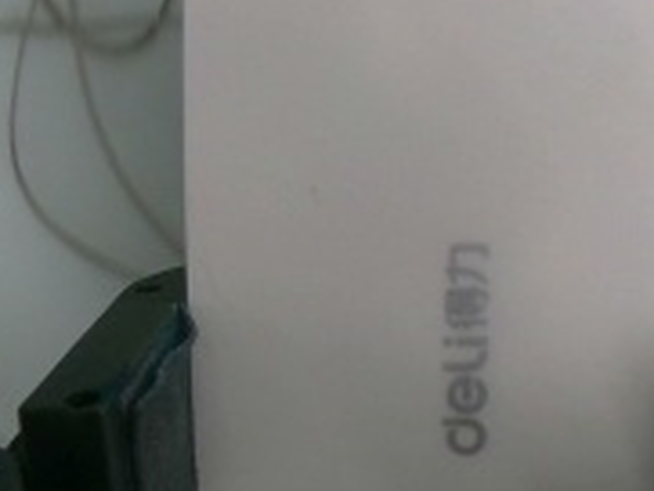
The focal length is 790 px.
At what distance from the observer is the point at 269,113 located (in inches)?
3.42

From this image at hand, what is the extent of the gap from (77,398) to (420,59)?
0.049m

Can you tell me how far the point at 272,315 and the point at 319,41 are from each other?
0.030 meters

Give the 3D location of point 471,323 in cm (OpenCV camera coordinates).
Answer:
(1.6, 0.9, 8.5)

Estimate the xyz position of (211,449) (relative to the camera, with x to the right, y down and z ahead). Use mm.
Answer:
(-13, 23, 90)

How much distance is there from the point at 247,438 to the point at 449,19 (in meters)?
0.051

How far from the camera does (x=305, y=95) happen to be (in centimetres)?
8.6

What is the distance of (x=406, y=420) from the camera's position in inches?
3.41

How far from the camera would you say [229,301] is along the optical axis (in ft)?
0.291

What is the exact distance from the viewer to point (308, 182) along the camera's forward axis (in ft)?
0.285

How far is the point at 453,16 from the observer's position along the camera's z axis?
0.276ft

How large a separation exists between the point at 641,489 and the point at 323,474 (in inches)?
1.42

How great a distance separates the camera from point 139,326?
0.085 meters

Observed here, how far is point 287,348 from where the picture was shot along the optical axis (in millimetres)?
88

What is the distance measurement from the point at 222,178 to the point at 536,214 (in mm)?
34

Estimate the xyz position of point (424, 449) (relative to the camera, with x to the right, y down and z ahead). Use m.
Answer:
(0.011, 0.023, 0.087)

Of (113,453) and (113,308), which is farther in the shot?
(113,308)

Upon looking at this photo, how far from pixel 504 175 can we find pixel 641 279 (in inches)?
0.75

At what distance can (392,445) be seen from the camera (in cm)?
8.7
